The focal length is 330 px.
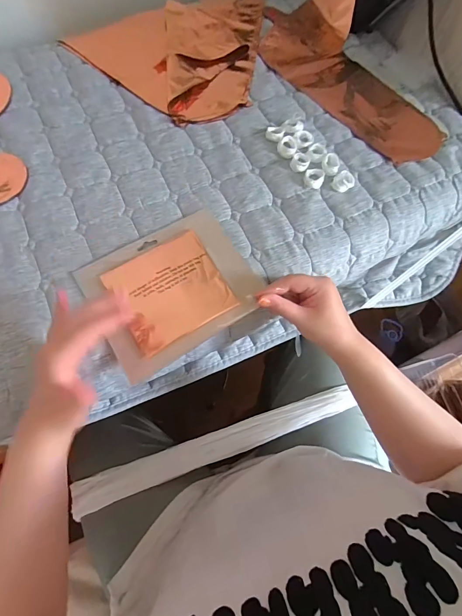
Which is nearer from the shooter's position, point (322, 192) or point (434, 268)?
point (322, 192)

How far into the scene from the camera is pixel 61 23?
677 mm

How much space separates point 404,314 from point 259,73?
2.580 ft

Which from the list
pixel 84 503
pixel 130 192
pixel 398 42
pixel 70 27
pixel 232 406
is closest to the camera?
pixel 130 192

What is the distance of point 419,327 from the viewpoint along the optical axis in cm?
101.3

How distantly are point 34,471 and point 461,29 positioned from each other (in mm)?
802

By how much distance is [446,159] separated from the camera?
50.2 cm

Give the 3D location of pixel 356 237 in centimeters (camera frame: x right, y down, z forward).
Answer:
(17.2, -9.7, 45.9)

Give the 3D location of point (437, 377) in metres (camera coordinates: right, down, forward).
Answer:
(0.450, 0.152, 0.730)

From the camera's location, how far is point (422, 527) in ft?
0.83

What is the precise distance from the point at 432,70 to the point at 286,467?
0.67m

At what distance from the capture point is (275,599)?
9.79 inches

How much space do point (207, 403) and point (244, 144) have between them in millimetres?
774

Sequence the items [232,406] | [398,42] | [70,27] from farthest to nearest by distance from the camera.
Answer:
[232,406] > [70,27] > [398,42]

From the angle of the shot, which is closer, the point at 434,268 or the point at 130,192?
the point at 130,192

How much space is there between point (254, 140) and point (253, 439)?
18.50 inches

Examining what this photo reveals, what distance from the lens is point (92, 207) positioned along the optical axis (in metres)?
0.46

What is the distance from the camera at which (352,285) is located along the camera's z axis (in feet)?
2.18

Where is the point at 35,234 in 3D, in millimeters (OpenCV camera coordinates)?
(-258, -96, 442)

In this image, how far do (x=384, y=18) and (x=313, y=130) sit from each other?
24.3 centimetres

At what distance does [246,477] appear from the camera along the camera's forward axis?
19.02 inches

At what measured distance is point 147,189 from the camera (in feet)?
1.56

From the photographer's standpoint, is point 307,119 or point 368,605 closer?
point 368,605
